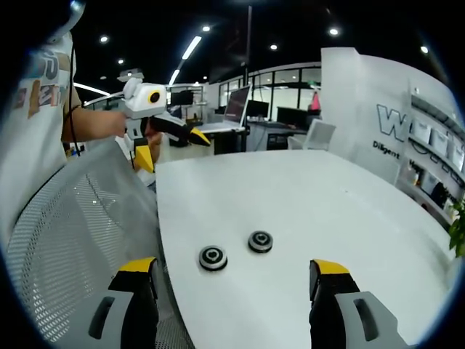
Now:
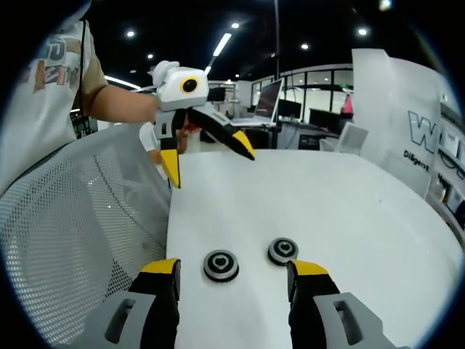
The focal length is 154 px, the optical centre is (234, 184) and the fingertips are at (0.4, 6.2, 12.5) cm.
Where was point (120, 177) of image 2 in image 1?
[111, 190]
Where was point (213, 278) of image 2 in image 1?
[208, 268]
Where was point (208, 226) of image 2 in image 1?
[194, 226]
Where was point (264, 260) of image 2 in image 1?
[246, 250]
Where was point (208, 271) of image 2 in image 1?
[203, 263]
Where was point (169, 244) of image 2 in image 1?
[164, 246]
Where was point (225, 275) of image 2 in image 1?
[217, 265]
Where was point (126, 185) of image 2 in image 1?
[116, 198]
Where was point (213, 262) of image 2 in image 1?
[207, 255]
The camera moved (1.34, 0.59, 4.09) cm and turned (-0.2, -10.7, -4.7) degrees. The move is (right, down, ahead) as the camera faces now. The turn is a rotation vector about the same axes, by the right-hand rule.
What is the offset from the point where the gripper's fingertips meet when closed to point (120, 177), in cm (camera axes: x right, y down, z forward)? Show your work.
In image 1: (111, 190)
Lens distortion: too large to triangulate
Depth ≈ 21.4 cm
Right of the camera ≈ -19.7 cm
Down from the camera ≈ -1.4 cm
From the fingertips = (right, down, depth) − fingertips = (-19.7, -1.4, 21.4) − (0.4, 6.2, 12.5) = (-20.1, -7.6, 8.9) cm
Between the fingers? no
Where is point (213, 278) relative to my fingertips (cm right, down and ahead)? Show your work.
In image 1: (208, 268)
Lens distortion: too large to triangulate
Depth ≈ 15.4 cm
Right of the camera ≈ -2.4 cm
Down from the camera ≈ 10.8 cm
From the fingertips = (right, down, depth) − fingertips = (-2.4, 10.8, 15.4) − (0.4, 6.2, 12.5) = (-2.8, 4.6, 2.9) cm
Between the fingers? no
